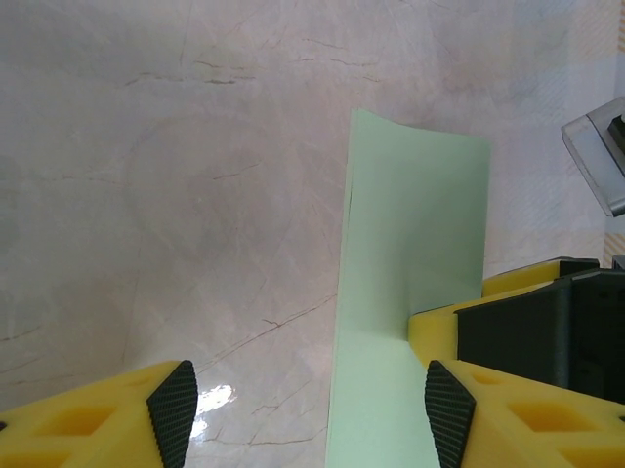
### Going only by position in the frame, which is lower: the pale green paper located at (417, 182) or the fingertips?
The fingertips.

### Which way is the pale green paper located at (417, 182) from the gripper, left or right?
Right.

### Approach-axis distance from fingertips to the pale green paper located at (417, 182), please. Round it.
11 centimetres.

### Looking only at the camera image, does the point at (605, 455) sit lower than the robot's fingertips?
Yes.

